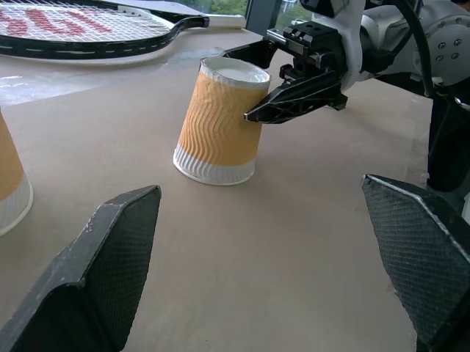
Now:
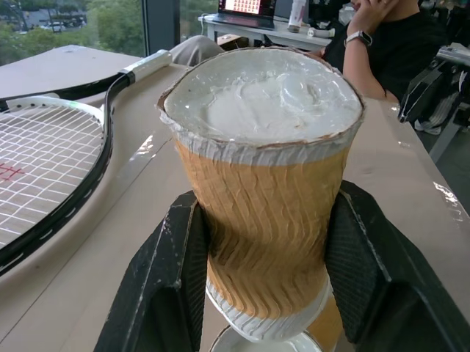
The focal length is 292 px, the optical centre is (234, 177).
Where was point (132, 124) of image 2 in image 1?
[191, 42]
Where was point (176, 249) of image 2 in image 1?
on the gripper
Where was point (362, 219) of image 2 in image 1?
on the gripper
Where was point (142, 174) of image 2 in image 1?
[181, 59]
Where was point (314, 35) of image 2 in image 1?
hidden
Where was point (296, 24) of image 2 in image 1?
hidden
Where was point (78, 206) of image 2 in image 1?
[132, 50]
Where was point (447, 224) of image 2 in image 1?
[396, 154]
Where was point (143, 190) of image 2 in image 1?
[176, 64]
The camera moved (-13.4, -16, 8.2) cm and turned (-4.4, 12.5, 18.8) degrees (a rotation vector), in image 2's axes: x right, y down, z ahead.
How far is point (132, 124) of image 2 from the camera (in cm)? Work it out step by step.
Same point in image 1: (191, 42)
Lens distortion: small
Corrected for the turn = (191, 42) rotated by (4.4, -12.5, -18.8) degrees = (69, 37)
Shift in y = 37 - 124 = -87 px
Pixels from centre = 37 - 177 = -140 px
Depth = (focal length * move down - pixels from centre * move ahead) / shift = (292 * (-16) - (-140) * 8.2) / (-87) = (-4672 - (-1148)) / (-87) = -3524 / (-87) = 40.5 cm
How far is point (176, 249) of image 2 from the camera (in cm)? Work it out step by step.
Same point in image 1: it moves with the camera, so can't triangulate
Estimated depth: about 6.6 cm
